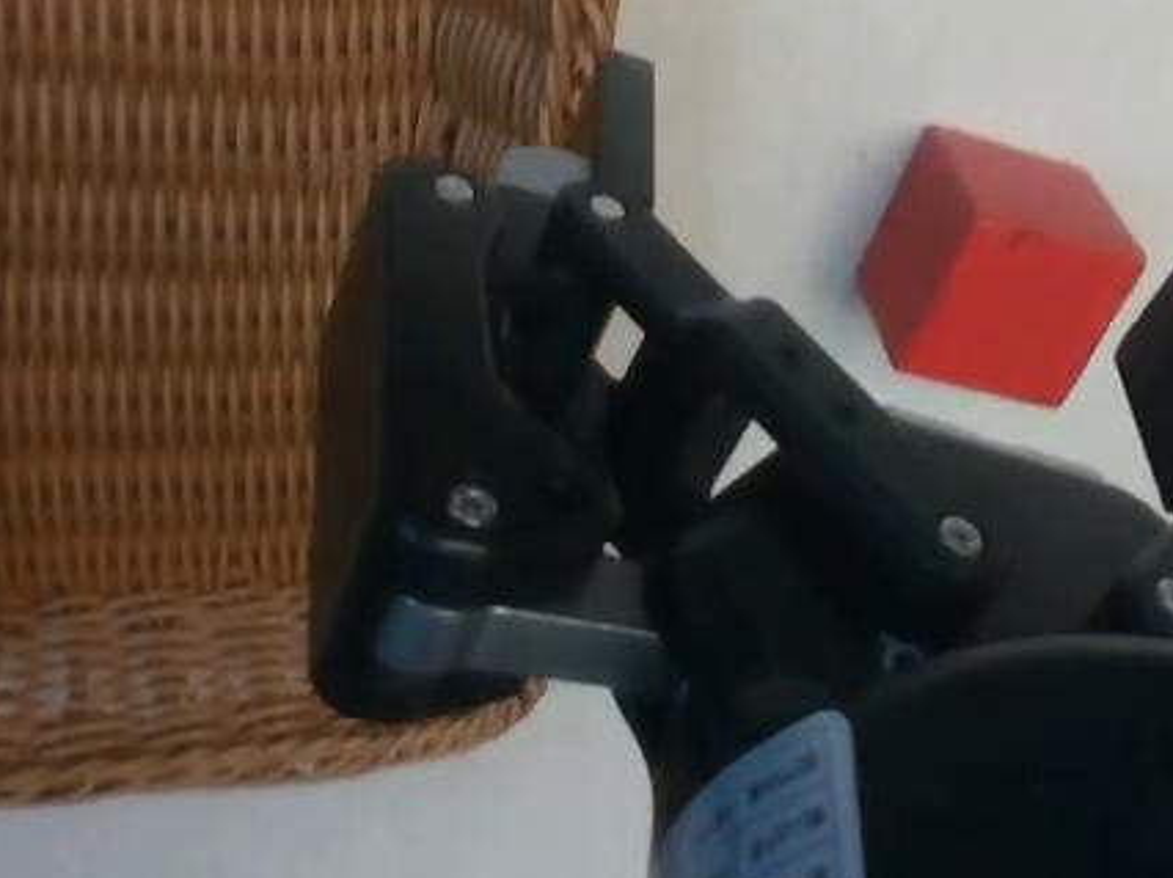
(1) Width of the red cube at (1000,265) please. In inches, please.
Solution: 2.7 inches.
